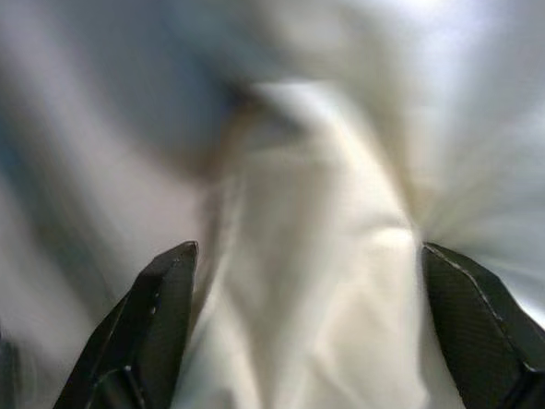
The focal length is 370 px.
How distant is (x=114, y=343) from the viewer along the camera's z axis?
0.230ft

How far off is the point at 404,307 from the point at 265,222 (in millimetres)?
42

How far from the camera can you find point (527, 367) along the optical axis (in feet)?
0.218

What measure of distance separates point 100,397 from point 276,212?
0.181 ft

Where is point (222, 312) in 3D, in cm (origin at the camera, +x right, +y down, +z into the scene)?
(-1.2, 2.6, 9.1)

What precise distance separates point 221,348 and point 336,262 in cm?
3.4

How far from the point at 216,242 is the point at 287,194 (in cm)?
2.3

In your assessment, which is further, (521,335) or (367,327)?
(367,327)

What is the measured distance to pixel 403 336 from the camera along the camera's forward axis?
9.1 centimetres

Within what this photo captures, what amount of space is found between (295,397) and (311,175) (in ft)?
0.172

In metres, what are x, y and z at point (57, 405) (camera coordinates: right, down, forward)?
(-0.037, 0.034, 0.064)

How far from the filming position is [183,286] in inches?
3.70

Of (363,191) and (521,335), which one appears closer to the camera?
(521,335)

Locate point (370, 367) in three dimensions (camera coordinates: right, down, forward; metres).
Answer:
(0.024, 0.041, 0.092)

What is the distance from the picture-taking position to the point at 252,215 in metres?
0.100

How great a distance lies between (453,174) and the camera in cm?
9.4

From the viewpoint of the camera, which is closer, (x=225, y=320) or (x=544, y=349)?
(x=544, y=349)

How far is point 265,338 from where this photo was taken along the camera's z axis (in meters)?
0.088

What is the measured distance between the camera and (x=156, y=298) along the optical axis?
79mm

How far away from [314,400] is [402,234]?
45mm

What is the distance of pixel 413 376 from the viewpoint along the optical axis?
0.290 feet
